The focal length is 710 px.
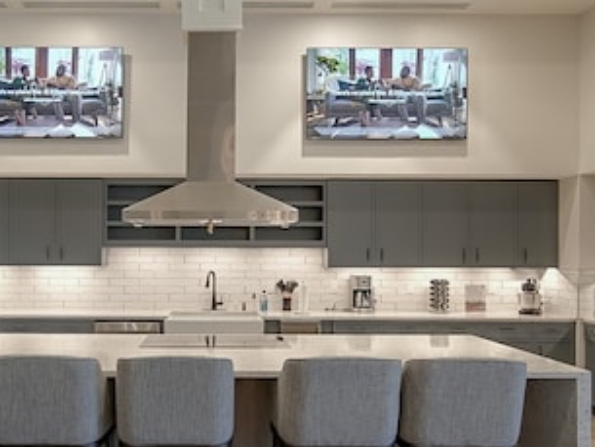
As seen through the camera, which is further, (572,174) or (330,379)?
(572,174)

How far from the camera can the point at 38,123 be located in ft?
20.7

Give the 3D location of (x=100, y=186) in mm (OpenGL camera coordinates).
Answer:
(-1882, 357, -6677)

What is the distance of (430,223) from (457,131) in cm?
89

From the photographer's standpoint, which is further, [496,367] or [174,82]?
[174,82]

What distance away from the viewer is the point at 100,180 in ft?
21.9

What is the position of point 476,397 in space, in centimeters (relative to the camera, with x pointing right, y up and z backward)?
(76, -75, -318)

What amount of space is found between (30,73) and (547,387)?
4977mm

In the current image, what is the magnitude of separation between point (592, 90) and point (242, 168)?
314cm

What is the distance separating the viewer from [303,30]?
22.0ft

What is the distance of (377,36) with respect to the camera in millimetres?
6784

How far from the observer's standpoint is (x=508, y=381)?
126 inches

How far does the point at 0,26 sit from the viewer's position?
633 cm

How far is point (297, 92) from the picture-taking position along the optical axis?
6691 millimetres

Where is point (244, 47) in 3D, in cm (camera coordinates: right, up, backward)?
(-50, 159, -664)

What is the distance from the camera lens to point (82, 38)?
6403 mm

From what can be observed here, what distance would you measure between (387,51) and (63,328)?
152 inches

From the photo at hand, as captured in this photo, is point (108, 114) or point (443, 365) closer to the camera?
point (443, 365)

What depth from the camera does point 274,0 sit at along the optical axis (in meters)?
6.31

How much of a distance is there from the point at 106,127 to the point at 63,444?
3975 mm

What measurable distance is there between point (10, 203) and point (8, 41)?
4.86 feet
